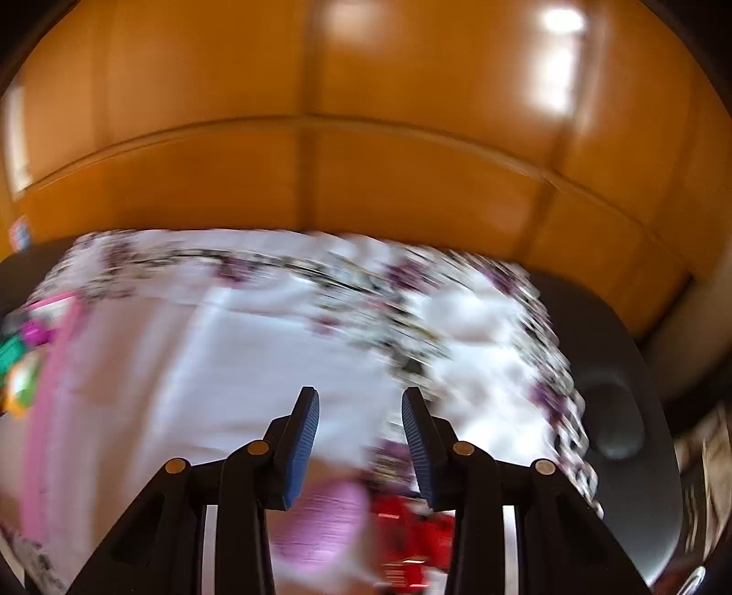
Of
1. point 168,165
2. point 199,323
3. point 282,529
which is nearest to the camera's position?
point 282,529

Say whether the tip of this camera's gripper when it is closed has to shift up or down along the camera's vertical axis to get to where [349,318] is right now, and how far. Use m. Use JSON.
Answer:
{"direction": "up", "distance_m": 0.037}

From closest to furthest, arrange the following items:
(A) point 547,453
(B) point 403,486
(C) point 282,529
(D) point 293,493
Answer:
(D) point 293,493
(C) point 282,529
(B) point 403,486
(A) point 547,453

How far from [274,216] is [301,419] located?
0.392m

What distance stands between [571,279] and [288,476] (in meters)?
0.651

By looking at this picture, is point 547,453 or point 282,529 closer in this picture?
point 282,529

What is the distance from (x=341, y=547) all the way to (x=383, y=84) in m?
0.462

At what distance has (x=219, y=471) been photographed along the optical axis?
69 millimetres

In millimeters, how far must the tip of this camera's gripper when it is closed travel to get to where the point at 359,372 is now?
116

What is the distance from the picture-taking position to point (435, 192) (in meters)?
0.382

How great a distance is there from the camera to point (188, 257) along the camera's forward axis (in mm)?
314

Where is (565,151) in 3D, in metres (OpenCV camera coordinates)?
(0.330, -0.270, 0.301)

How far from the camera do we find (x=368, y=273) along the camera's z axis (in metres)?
0.332

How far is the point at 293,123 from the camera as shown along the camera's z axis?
0.305 metres

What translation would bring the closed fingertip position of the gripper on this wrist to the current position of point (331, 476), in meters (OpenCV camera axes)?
(-0.022, 0.077, 0.051)

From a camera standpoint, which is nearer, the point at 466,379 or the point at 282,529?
the point at 282,529

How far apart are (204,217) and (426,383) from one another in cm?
42.6

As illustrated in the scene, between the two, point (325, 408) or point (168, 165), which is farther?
point (168, 165)

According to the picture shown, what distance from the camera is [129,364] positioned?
202mm

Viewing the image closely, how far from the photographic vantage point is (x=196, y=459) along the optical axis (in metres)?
0.167

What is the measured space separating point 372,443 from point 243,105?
0.427m

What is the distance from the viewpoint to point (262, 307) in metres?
0.278

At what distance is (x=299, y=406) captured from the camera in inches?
4.06

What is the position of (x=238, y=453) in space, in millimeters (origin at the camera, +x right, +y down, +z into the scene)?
(-37, 41, 73)

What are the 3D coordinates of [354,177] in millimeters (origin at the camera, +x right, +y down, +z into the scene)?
(-8, -204, 368)

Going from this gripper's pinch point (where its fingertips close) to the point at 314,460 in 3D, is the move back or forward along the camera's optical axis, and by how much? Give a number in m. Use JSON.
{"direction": "forward", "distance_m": 0.058}

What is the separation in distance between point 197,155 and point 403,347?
0.401m
